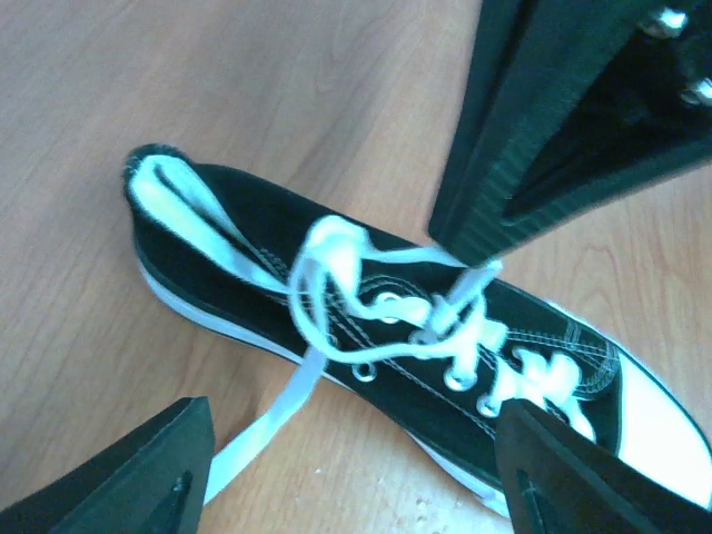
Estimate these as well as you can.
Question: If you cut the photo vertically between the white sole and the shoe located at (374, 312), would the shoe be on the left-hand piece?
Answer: Yes

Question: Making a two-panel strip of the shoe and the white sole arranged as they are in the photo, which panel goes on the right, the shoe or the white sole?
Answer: The white sole

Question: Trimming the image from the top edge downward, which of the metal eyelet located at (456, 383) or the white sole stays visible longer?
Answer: The white sole

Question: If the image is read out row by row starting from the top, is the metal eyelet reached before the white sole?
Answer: Yes

